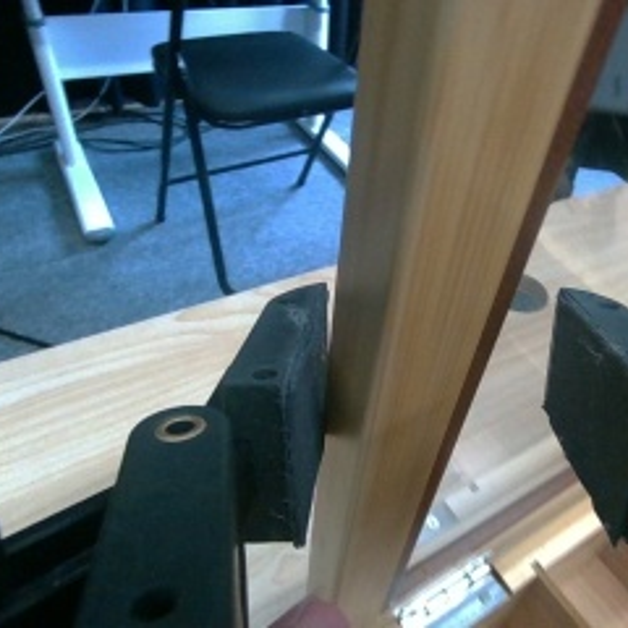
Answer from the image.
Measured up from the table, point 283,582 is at 0 mm.
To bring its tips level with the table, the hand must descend 188 mm.
